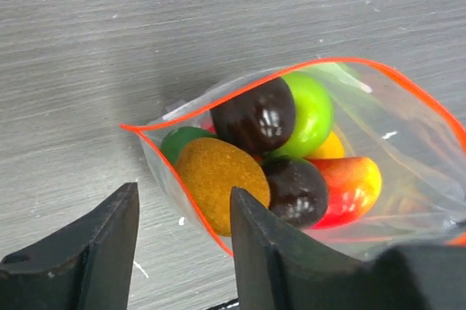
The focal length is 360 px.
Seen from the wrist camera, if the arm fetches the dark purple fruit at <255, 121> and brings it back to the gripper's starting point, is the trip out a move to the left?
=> no
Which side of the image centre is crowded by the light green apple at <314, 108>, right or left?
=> right
